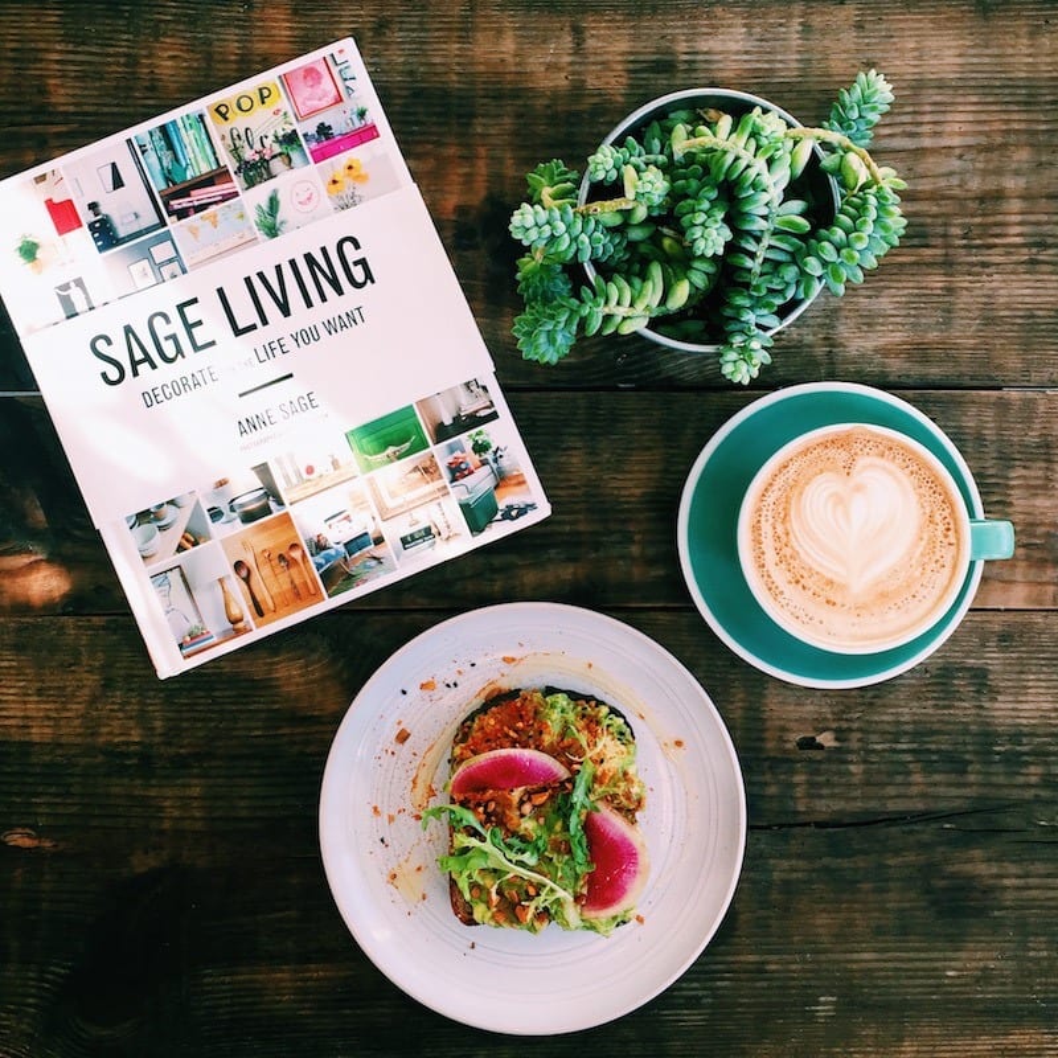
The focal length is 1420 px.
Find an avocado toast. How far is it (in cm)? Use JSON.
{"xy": [545, 815], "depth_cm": 72.1}
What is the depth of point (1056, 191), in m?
0.751
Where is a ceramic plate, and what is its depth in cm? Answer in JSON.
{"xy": [415, 774], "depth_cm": 73.8}
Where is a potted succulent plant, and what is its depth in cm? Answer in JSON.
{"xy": [706, 224], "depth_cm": 63.8}
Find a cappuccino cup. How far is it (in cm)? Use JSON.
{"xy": [858, 538], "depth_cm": 68.6}
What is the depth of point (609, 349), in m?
0.748
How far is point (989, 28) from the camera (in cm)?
74.5
